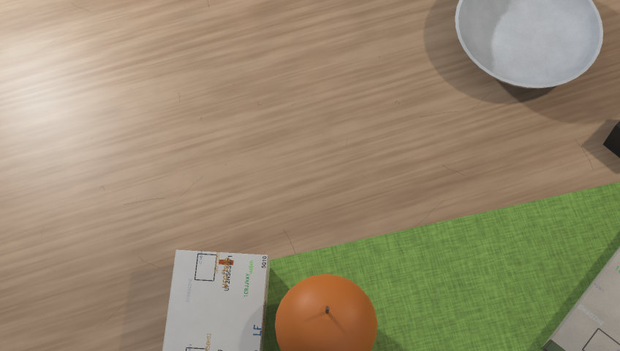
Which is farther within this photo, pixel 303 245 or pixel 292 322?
pixel 303 245

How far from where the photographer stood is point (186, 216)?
0.718 metres

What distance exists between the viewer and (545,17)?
2.624ft

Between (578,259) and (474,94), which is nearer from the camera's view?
(578,259)

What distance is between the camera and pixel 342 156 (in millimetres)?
742

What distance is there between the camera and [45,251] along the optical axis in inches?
27.69

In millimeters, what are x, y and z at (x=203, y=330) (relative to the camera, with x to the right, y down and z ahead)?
(-79, 115, 644)

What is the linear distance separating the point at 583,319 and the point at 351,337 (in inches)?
7.08

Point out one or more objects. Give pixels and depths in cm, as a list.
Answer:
- bowl (530,39): 79.0 cm

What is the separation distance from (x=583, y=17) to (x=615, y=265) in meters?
0.240

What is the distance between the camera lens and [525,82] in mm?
761

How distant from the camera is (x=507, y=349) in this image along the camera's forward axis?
669 mm

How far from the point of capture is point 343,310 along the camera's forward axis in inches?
24.06

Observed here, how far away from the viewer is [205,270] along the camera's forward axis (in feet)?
2.180

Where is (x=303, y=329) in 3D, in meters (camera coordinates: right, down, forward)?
(-0.004, 0.108, 0.608)

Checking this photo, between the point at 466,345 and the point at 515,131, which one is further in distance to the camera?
the point at 515,131

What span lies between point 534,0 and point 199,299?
16.30 inches

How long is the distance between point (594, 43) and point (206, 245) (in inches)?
14.97
